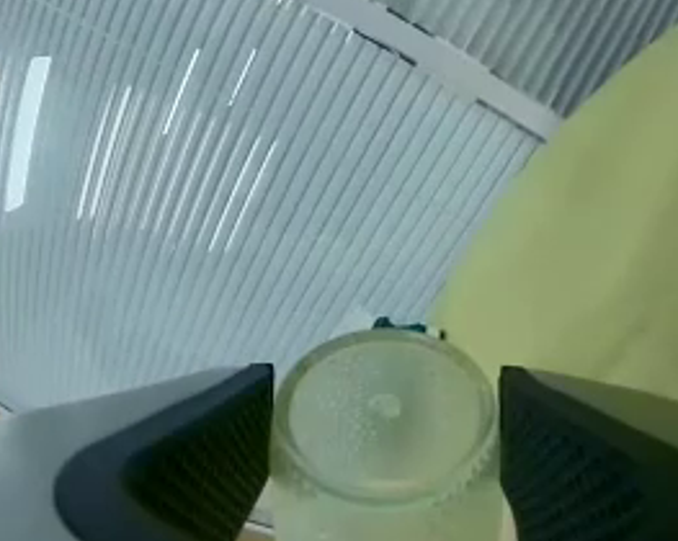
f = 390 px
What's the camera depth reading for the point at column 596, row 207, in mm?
294 mm
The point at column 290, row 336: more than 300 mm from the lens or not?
yes
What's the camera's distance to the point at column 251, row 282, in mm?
593 mm
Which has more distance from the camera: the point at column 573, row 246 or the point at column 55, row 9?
the point at column 55, row 9
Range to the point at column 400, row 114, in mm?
453 mm
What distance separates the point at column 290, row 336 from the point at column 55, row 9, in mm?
588 mm
